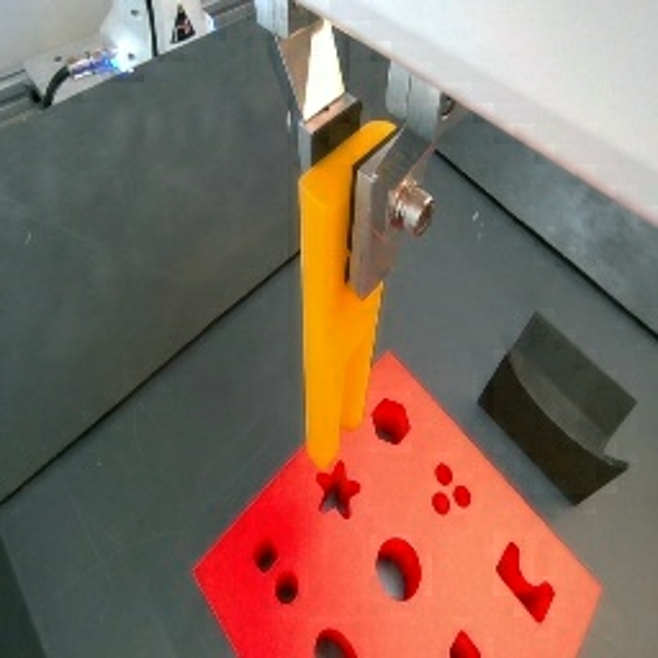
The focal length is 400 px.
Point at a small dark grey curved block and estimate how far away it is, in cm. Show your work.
Position in the image: (559, 399)
Endpoints: (522, 449), (600, 371)
Apparent size = √((600 - 522)² + (449 - 371)²) = 110 px
Physical size ≈ 11.0 cm
Depth = focal length × physical size / apparent size = 400 × 11.0 / 110 = 40.0 cm
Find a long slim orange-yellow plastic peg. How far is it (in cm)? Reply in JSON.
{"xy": [335, 322], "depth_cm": 15.6}
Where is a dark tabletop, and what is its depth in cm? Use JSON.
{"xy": [129, 286], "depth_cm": 39.8}
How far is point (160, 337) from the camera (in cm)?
42.0
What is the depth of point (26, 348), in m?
0.354
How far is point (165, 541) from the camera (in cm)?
35.6
